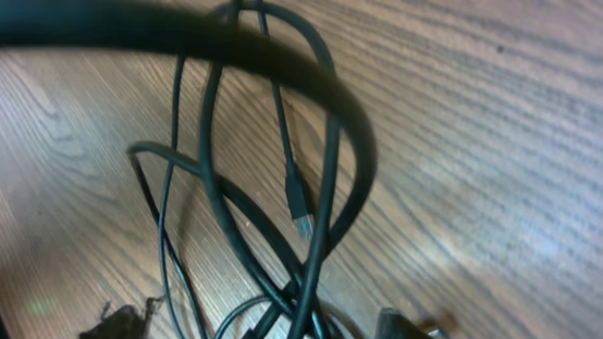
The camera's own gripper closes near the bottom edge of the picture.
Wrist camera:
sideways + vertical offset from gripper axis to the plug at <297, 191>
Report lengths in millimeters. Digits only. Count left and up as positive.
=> -19, -22
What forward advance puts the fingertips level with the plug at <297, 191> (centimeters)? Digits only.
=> 13.7
